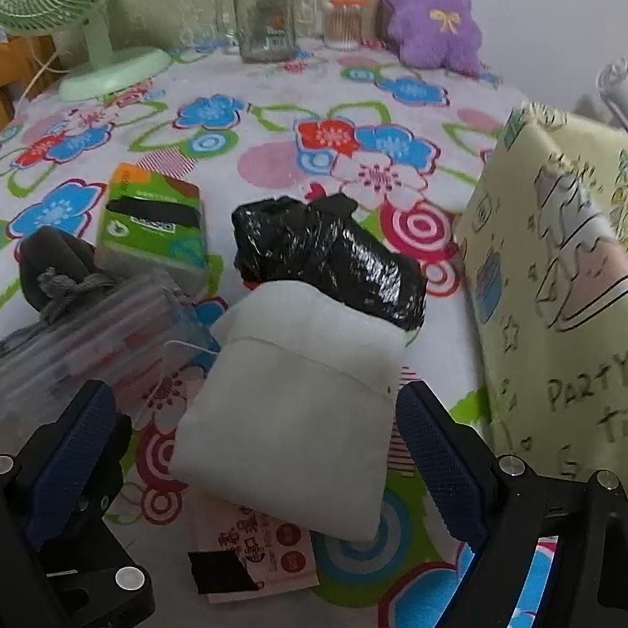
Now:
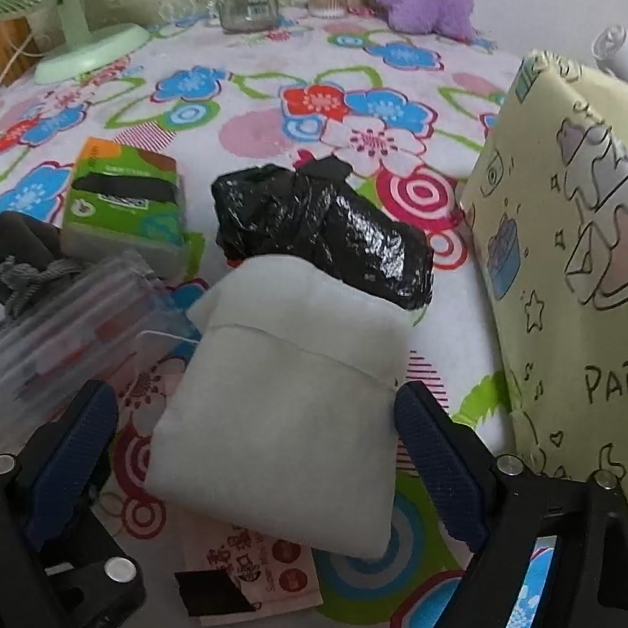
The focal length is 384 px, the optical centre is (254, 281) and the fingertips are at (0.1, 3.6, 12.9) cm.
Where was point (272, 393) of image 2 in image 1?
[281, 397]
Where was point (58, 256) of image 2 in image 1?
[92, 270]
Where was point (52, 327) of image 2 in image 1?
[85, 334]
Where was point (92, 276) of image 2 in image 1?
[124, 290]
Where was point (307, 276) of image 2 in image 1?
[314, 299]
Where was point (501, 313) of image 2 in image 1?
[485, 335]
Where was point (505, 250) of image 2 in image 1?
[490, 279]
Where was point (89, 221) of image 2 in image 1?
[123, 241]
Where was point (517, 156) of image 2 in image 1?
[502, 197]
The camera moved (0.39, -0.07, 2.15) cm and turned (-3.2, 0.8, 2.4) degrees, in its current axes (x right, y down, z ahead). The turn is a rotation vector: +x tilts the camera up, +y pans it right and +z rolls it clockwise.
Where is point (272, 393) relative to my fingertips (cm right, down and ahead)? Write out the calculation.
In image 1: (281, 397)
Lens distortion: small
Without the rotation = (281, 397) rotated by (3.2, -0.8, -2.4) degrees = (280, 373)
Shift in y = 373 - 393 = -20 px
Pixels from centre = 373 - 281 = 92 px
Depth = (focal length · move down - pixels from centre · move ahead) / shift = (384 · (-0.07) - 92 · 2.15) / (-20) = (-26.88 - 197.8) / (-20) = -224.68 / (-20) = 11.2 cm
Right of the camera = (x - centre x) · depth / focal length = (272 - 254) · 11.2 / 384 = 0.5 cm
Down from the camera = (y - centre y) · depth / focal length = (393 - 281) · 11.2 / 384 = 3.3 cm
Offset = (right, down, depth) - fingertips = (0.5, 3.3, 11.2) - (0.1, 3.6, 12.9) = (0.4, -0.3, -1.7) cm
Between the fingers? yes
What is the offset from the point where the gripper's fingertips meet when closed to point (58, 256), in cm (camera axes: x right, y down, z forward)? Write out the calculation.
In image 1: (92, 270)
Lens distortion: too large to triangulate
Estimated depth ≈ 14.9 cm
Right of the camera ≈ -8.4 cm
Down from the camera ≈ -1.0 cm
Offset = (right, down, depth) - fingertips = (-8.4, -1.0, 14.9) - (0.1, 3.6, 12.9) = (-8.5, -4.6, 2.0) cm
Between the fingers? no
